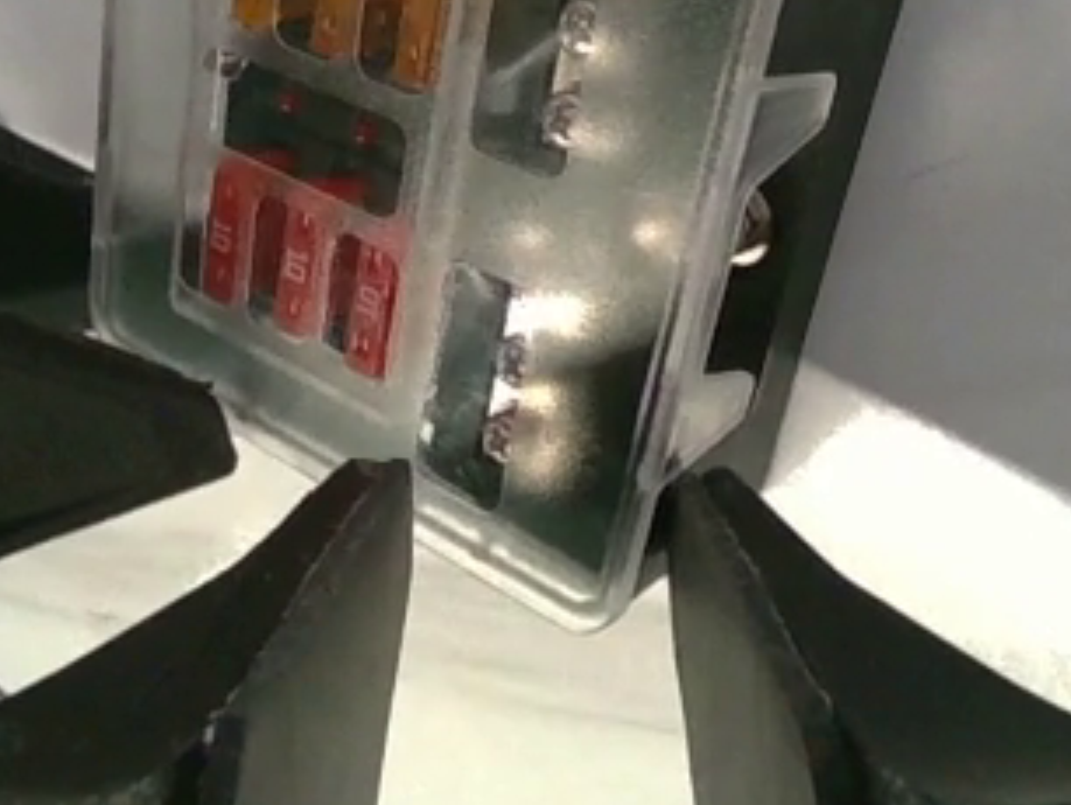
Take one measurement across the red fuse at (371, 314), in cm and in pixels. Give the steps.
Real size: about 1.4 cm
Edge pixels: (364, 372), (380, 250)
Apparent size = sqrt((380 - 364)^2 + (372 - 250)^2) = 123 px
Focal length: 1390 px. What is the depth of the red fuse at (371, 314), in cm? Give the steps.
Distance = focal length * real size / apparent size = 1390 * 1.4 / 123 = 15.8 cm
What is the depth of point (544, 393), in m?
0.144
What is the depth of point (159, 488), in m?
0.165
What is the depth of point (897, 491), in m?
0.172
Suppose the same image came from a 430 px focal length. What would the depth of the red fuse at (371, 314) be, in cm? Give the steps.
Distance = focal length * real size / apparent size = 430 * 1.4 / 123 = 4.9 cm
